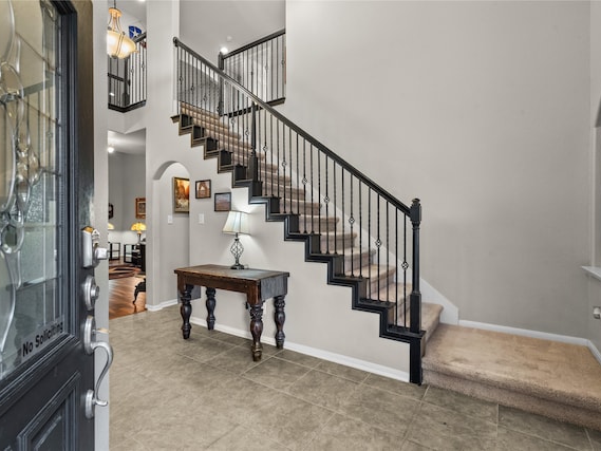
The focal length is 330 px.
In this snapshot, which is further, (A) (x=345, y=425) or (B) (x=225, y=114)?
(B) (x=225, y=114)

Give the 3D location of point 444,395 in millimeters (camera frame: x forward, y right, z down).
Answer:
(2424, 1052, 1248)

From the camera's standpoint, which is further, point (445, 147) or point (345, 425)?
point (445, 147)

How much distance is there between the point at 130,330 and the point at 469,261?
3859 millimetres

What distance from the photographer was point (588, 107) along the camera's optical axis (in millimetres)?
2980

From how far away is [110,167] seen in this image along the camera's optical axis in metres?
8.96

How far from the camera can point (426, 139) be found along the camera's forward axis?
3685 millimetres

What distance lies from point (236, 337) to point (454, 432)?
7.54ft

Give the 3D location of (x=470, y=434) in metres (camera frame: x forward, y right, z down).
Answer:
(1.99, 1.02, 1.26)

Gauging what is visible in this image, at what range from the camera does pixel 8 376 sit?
0.57 metres

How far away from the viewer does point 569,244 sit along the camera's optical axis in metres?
3.05

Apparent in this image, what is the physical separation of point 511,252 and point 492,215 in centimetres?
40

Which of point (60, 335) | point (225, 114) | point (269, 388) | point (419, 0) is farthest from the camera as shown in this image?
point (225, 114)

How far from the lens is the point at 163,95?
178 inches

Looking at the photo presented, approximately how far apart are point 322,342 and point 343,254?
847mm

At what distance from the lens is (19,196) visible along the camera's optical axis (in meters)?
0.66

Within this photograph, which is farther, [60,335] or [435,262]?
[435,262]

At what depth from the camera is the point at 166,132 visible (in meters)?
4.42

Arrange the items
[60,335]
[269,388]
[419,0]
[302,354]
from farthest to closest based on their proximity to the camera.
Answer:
[419,0] → [302,354] → [269,388] → [60,335]

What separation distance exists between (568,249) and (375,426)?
2.46 m

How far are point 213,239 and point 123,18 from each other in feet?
20.7

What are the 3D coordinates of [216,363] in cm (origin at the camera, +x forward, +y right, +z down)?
(292, -76, 124)

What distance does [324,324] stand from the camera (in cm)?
304
